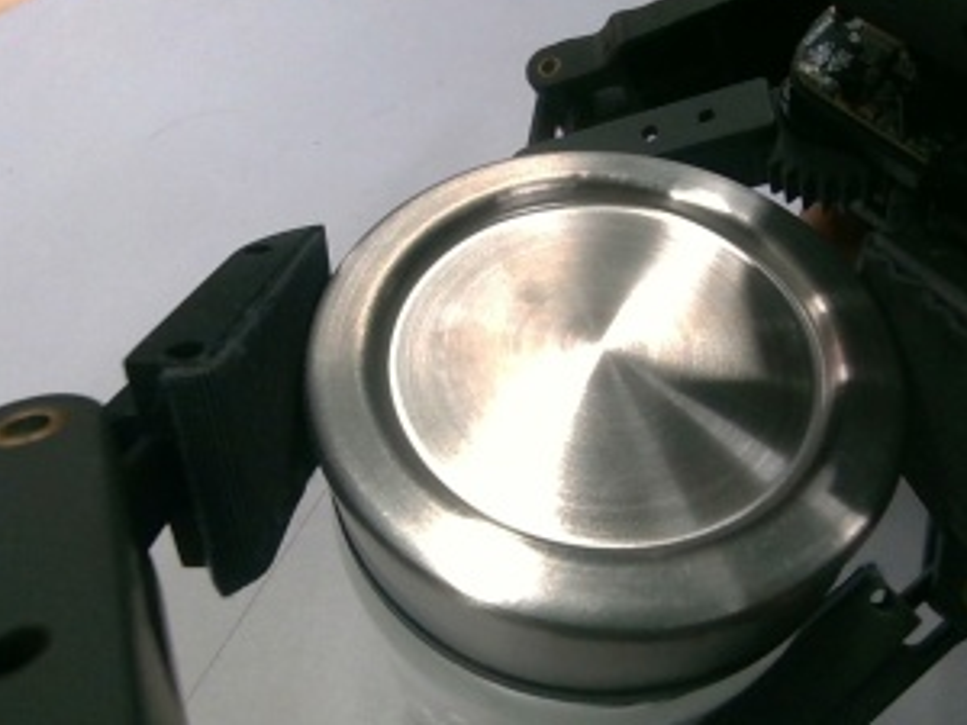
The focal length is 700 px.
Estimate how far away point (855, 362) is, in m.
0.085
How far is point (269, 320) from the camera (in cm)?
8.3
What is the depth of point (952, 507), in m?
0.084
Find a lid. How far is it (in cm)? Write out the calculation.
Position in the image: (601, 381)
Endpoints: (314, 425), (897, 425)
Apparent size = 897 - 314 = 583 px
Physical size: about 6.7 cm
Distance = focal length * physical size / apparent size = 700 * 6.7 / 583 = 8.0 cm
